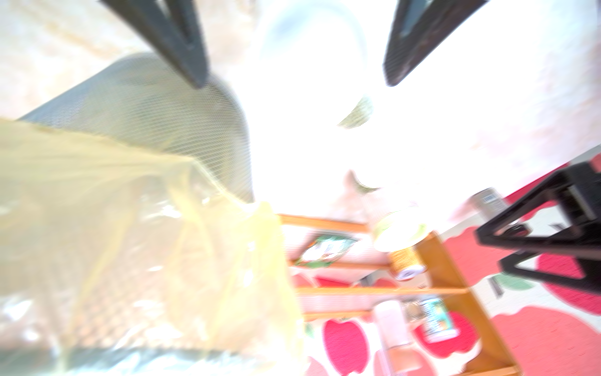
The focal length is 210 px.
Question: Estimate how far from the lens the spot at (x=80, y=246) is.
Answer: ~0.072 m.

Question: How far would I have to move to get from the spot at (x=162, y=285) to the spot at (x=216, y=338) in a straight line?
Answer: ~0.029 m.

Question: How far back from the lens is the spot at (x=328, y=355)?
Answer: ~0.582 m.

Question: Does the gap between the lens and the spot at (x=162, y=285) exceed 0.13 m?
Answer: No.

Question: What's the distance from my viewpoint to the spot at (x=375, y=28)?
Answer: ~0.237 m.

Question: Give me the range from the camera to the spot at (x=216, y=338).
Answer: ~0.084 m.

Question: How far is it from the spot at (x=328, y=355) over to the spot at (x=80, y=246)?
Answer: ~0.667 m.

